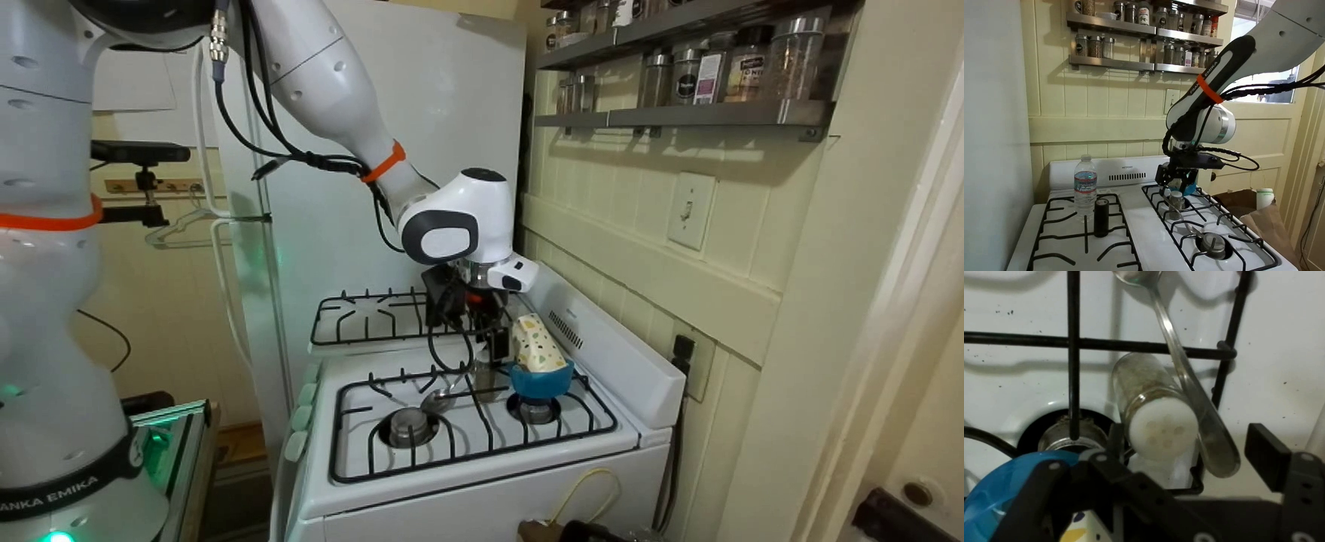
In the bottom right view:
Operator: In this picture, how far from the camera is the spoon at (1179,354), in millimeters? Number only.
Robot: 165
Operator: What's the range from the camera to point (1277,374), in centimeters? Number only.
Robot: 22.4
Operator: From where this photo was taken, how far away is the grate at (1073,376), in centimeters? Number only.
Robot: 16.4
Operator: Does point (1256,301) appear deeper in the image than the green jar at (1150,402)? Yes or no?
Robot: yes
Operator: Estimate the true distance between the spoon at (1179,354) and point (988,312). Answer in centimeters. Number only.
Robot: 13.4
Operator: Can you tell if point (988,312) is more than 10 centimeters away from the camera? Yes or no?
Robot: yes
